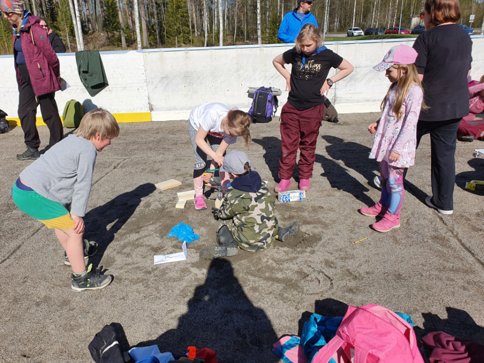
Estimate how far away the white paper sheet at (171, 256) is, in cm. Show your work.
Endpoints: (154, 263), (186, 247)
Physical size ≈ 37.4 cm
Apparent size = √((186 - 154)² + (263 - 247)²) = 36 px
Focal length ≈ 330 px
Depth = focal length · physical size / apparent size = 330 · 37.4 / 36 = 342.8 cm
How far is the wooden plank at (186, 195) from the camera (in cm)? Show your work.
Endpoints: (177, 195), (195, 192)
Physical size ≈ 25.3 cm
Apparent size = √((195 - 177)² + (195 - 192)²) = 18 px
Depth = focal length · physical size / apparent size = 330 · 25.3 / 18 = 463.8 cm
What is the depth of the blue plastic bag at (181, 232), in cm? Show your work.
Endpoints: (171, 228), (199, 237)
Physical size ≈ 33.5 cm
Apparent size = √((199 - 171)² + (237 - 228)²) = 29 px
Depth = focal length · physical size / apparent size = 330 · 33.5 / 29 = 381.2 cm
